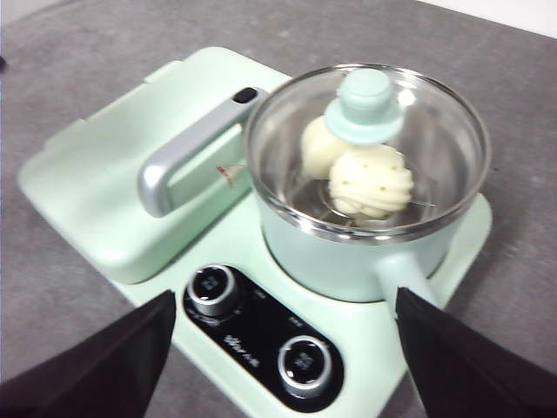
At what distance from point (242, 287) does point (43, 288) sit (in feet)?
0.686

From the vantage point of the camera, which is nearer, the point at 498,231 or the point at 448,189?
the point at 448,189

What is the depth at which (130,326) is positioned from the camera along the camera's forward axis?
0.096 meters

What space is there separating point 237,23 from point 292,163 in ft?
1.477

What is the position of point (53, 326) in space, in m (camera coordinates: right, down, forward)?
(-0.205, 0.105, 0.348)

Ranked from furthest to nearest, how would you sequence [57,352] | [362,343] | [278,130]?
[57,352]
[278,130]
[362,343]

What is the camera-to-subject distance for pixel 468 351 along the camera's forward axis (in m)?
0.084

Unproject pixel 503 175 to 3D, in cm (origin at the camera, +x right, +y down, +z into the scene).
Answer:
(23.4, -3.5, 42.4)

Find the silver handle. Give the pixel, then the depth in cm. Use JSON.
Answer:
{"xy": [187, 148], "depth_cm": 29.6}

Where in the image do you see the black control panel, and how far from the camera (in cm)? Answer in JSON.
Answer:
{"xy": [262, 334], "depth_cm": 27.5}

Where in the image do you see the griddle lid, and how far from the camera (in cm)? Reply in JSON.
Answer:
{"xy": [114, 186], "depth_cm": 32.4}

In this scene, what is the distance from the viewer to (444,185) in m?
0.282

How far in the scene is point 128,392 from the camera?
0.306 ft

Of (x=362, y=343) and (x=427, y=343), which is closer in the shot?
(x=427, y=343)

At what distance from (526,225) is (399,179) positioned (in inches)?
8.03

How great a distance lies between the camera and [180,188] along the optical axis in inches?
12.21

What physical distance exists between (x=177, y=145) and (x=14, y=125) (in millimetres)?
363

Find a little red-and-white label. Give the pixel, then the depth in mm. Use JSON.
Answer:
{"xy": [228, 172], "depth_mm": 329}

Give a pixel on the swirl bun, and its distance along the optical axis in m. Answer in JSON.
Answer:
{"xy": [373, 183], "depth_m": 0.259}

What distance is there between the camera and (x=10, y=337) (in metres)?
0.344

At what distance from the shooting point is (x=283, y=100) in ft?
0.945

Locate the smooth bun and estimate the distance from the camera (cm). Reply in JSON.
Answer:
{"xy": [322, 146], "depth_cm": 29.4}

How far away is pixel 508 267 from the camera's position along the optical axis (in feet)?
1.176
